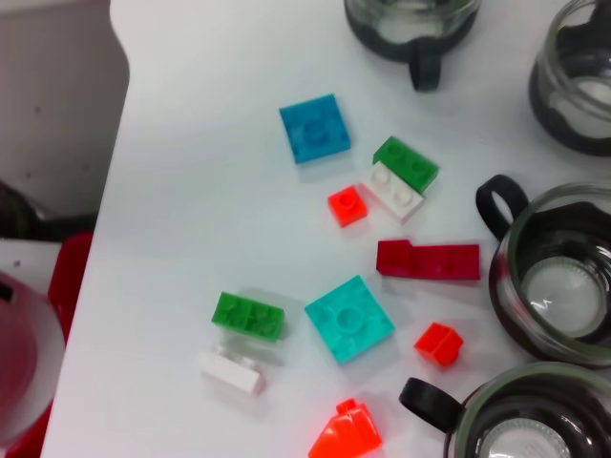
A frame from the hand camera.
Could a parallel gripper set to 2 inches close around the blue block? Yes.
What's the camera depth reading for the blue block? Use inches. 12.3 inches.
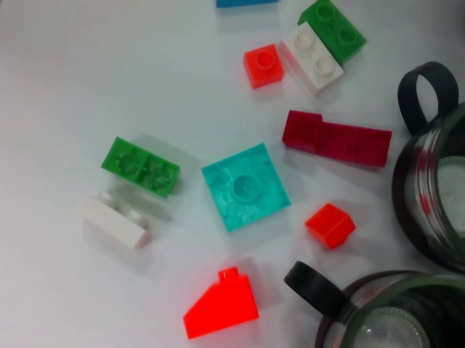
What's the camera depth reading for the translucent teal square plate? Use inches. 7.8 inches.
